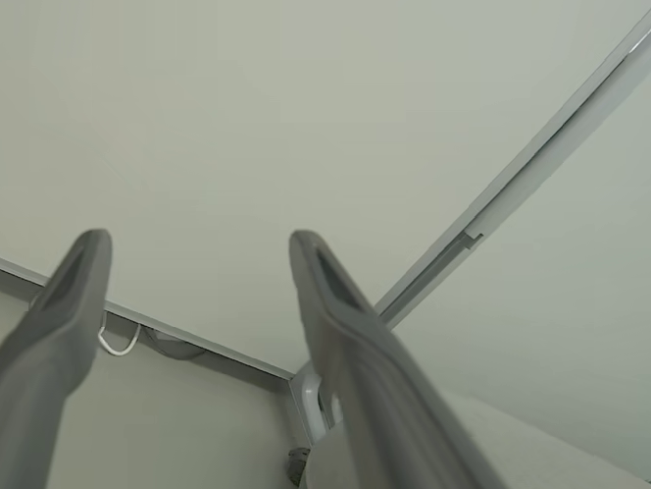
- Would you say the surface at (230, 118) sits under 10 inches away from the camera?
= No.
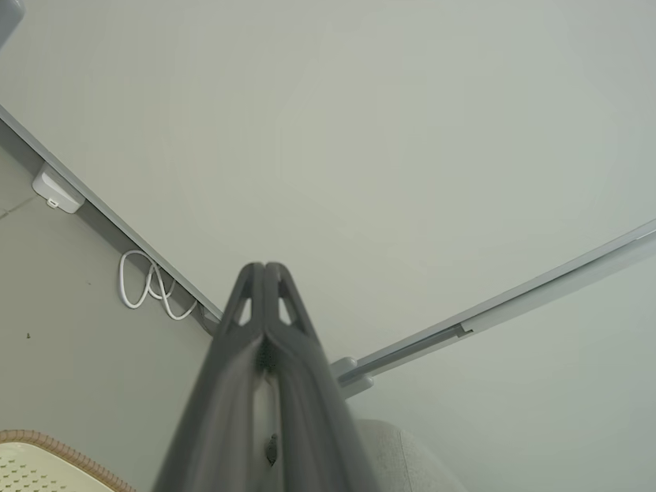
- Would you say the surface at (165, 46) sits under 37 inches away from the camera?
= Yes.
